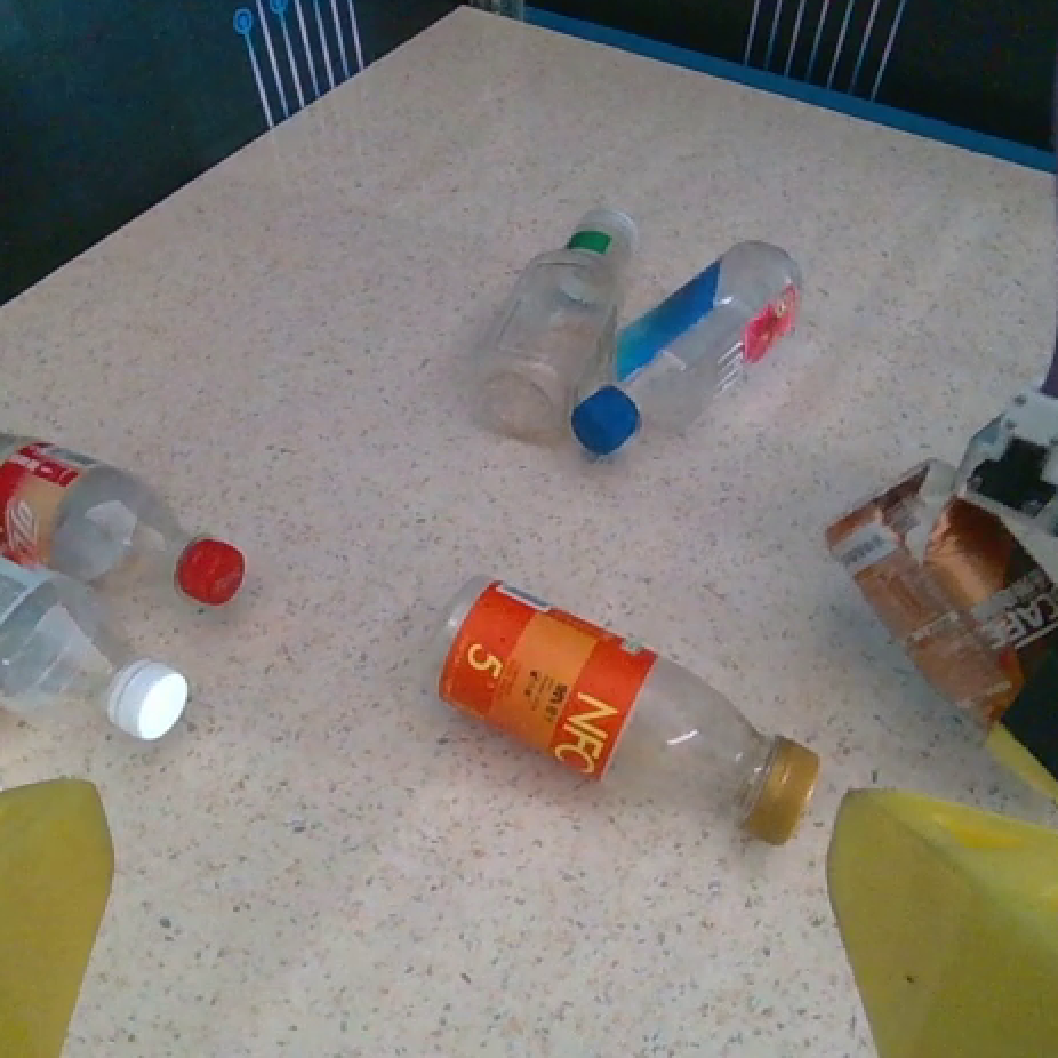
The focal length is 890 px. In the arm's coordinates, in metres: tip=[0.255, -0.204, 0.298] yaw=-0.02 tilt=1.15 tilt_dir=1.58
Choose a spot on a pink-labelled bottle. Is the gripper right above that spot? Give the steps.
Pink-labelled bottle: at (58, 508)
Spot straight below the gripper: below the image
Offset right in the image ~ -0.211 m
Offset up in the image ~ 0.232 m
Image right, in the arm's axes = (cos(yaw), sin(yaw)) = (cos(-0.02), sin(-0.02)) = (1.000, -0.020)
Image up, in the arm's axes = (-sin(yaw), cos(yaw)) = (0.020, 1.000)
Move = offset right * image right + offset up * image up = -0.211 * (1.000, -0.020) + 0.232 * (0.020, 1.000) = (-0.206, 0.236) m
Goal = tip + move = (0.255, -0.204) + (-0.206, 0.236) = (0.049, 0.032) m
Distance to move = sqrt((-0.206)**2 + 0.236**2) = 0.313 m
Lined up (within 0.02 m)? 0.313 >= 0.02, so no
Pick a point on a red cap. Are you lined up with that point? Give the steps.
Red cap: at (211, 565)
Spot straight below the gripper: below the image
Offset right in the image ~ -0.135 m
Offset up in the image ~ 0.207 m
Image right, in the arm's axes = (cos(yaw), sin(yaw)) = (cos(-0.02), sin(-0.02)) = (1.000, -0.020)
Image up, in the arm's axes = (-sin(yaw), cos(yaw)) = (0.020, 1.000)
Move = offset right * image right + offset up * image up = -0.135 * (1.000, -0.020) + 0.207 * (0.020, 1.000) = (-0.131, 0.210) m
Goal = tip + move = (0.255, -0.204) + (-0.131, 0.210) = (0.124, 0.006) m
Distance to move = sqrt((-0.131)**2 + 0.210**2) = 0.248 m
Lined up (within 0.02 m)? 0.248 >= 0.02, so no
